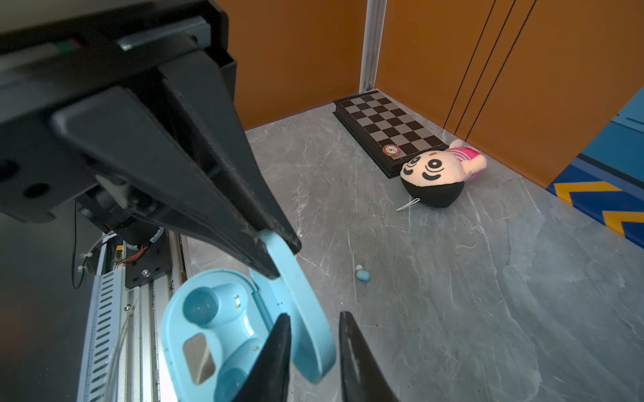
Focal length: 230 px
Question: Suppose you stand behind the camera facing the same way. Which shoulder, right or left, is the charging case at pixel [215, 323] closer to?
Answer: left

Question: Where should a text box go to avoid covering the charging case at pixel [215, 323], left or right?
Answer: right

